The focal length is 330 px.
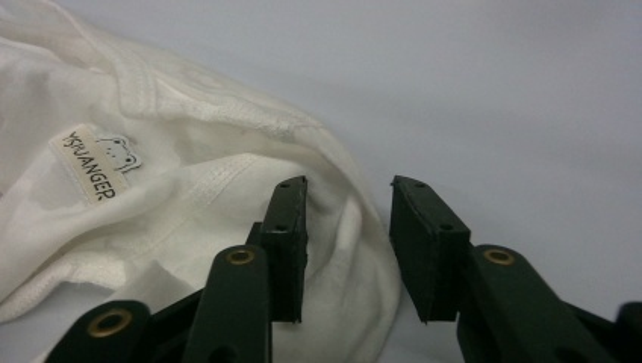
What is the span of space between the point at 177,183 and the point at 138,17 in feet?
0.405

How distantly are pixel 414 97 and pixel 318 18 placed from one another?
7.0 cm

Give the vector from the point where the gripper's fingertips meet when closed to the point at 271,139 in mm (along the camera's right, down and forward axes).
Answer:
(-26, -23, 3)

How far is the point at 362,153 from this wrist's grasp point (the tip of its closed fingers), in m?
0.025

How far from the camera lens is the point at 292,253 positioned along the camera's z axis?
0.073 metres

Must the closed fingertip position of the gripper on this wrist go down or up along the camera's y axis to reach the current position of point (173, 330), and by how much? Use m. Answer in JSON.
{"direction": "down", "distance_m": 0.019}

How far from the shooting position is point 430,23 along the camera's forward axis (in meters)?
0.168

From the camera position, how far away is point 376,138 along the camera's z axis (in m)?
0.131

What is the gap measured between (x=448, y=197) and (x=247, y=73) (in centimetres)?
10.2

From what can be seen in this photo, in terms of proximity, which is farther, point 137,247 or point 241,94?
point 241,94

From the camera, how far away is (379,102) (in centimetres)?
14.1

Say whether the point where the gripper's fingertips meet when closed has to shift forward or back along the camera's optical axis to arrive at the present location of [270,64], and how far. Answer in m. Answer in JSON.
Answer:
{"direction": "forward", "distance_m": 0.041}

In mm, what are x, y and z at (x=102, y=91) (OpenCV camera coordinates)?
(-87, -36, 130)

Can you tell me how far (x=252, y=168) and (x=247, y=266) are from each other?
47mm

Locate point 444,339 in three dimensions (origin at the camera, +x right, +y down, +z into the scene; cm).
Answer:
(3.2, 4.1, 8.5)

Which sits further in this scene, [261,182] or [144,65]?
[144,65]

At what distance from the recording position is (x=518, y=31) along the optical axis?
164 mm

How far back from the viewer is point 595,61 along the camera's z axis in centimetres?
15.2

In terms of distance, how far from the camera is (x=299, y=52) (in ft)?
0.516

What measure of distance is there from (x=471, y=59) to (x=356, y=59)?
54mm

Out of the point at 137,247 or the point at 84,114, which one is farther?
the point at 84,114

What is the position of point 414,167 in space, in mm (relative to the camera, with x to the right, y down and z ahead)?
(36, -6, 124)

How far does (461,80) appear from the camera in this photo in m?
0.147

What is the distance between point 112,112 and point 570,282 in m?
0.170

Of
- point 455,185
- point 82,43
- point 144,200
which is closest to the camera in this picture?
point 144,200

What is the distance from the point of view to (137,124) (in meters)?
0.121

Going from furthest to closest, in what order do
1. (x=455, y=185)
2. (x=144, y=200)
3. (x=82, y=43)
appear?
(x=82, y=43), (x=455, y=185), (x=144, y=200)
